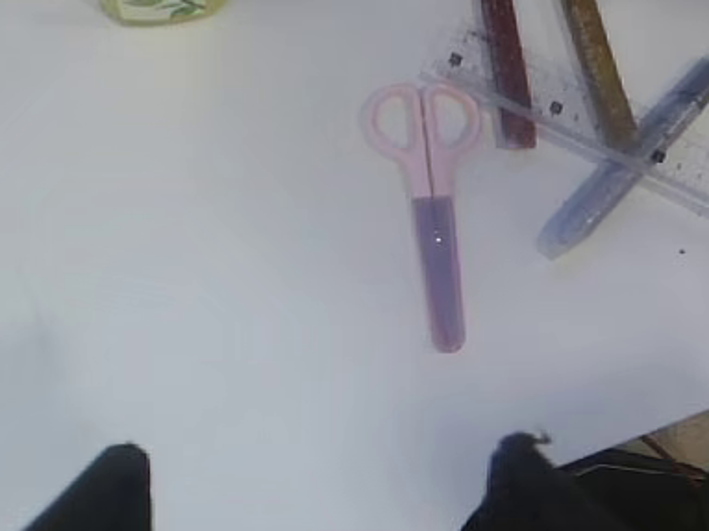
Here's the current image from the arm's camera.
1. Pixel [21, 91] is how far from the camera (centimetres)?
39
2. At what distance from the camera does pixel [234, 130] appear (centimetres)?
40
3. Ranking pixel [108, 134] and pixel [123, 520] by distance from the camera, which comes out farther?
pixel [108, 134]
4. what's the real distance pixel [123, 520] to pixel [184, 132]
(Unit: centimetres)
32
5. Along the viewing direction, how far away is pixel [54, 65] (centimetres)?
40
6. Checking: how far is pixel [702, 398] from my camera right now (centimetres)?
41
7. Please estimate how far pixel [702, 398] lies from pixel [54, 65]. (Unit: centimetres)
32
